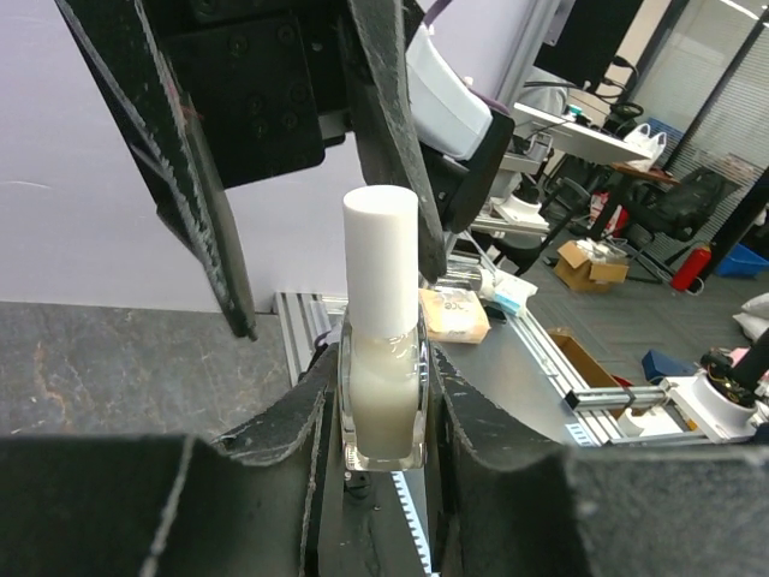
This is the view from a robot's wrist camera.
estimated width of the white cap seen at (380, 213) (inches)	0.6
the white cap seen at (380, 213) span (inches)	1.3
